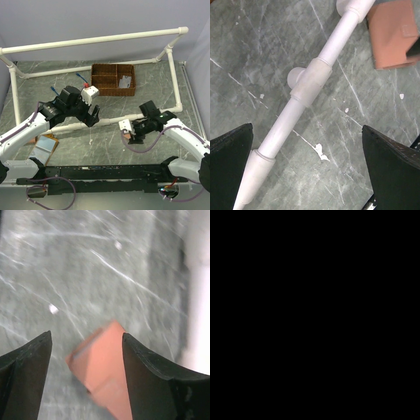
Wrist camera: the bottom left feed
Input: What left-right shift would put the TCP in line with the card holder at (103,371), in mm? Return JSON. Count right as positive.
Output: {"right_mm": 17}
